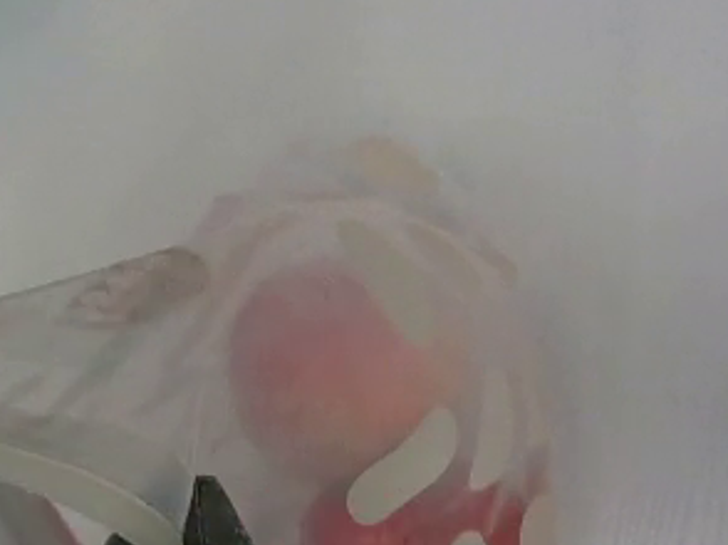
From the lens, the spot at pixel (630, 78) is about 401 mm away.
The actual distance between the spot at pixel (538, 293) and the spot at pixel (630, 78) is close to 92 mm.
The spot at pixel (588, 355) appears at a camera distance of 375 mm.
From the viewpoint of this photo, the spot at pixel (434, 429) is 321 mm away.
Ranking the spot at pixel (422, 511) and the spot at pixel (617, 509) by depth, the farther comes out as the spot at pixel (617, 509).
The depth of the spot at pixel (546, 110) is 400 mm.
